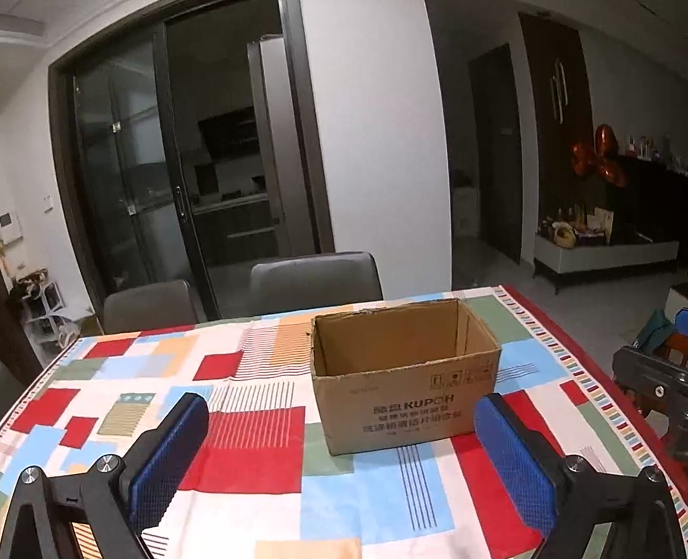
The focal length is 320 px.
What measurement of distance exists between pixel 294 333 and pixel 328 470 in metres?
0.389

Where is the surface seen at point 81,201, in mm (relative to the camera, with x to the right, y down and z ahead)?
(-1608, -518, 1472)

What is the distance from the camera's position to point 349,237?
5.155 feet

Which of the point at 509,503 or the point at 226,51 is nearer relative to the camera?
the point at 509,503

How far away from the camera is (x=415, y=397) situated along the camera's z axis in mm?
367

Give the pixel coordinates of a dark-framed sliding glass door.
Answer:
(177,157)

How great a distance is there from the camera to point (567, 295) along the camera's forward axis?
2.121 m

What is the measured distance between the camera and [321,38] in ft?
3.907

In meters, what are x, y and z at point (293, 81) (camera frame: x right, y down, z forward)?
(-0.227, -0.923, 1.292)

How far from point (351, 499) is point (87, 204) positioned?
2104mm

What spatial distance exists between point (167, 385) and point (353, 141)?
1247 mm

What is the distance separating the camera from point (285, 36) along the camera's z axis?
119.7cm

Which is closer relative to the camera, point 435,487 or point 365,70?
point 435,487

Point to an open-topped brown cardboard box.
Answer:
[401, 383]

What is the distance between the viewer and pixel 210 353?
2.302 feet

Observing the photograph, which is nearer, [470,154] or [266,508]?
[266,508]

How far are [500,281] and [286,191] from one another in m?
1.873

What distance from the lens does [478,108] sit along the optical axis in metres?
2.971

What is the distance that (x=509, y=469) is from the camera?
0.079 m
